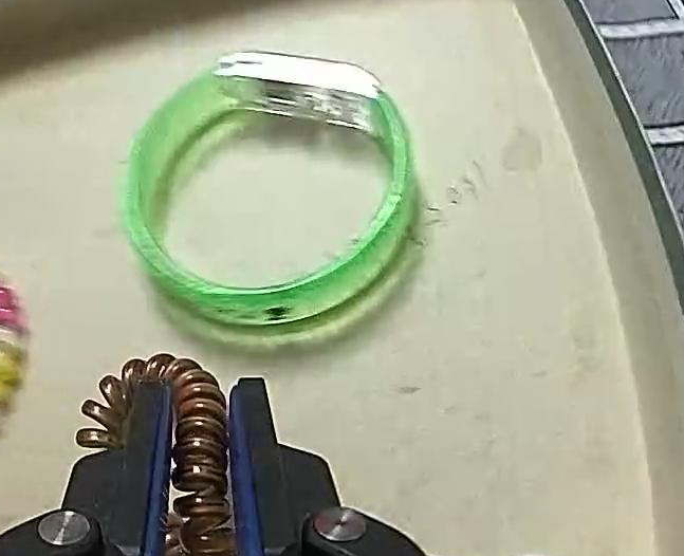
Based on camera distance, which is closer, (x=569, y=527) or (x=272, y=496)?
(x=272, y=496)

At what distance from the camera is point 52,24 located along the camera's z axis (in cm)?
20.0

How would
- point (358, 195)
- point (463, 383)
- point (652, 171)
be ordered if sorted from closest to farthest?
point (652, 171), point (463, 383), point (358, 195)

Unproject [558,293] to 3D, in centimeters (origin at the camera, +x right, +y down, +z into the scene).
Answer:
(5.2, 0.4, 15.1)

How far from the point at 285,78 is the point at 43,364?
10.0 centimetres

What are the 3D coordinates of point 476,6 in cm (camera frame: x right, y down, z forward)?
(4.5, -8.3, 18.9)

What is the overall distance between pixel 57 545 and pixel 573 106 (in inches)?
6.01

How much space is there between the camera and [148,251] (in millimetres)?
154

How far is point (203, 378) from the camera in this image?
0.128m

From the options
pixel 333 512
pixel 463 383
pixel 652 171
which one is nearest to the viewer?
pixel 333 512

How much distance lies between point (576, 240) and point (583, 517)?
0.215 feet

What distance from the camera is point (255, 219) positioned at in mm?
168

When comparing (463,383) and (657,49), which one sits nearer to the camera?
(463,383)

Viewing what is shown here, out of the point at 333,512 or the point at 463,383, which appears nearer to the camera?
the point at 333,512

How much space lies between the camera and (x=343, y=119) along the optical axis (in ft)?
0.574

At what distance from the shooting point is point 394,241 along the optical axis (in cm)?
15.4

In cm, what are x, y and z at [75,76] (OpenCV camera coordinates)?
(-8.9, -6.9, 20.0)

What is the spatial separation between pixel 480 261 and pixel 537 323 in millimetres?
21

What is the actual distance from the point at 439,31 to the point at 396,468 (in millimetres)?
126

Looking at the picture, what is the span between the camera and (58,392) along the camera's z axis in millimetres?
155

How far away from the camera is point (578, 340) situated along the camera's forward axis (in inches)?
5.73

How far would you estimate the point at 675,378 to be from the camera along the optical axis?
0.121m

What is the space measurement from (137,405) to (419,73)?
0.406ft
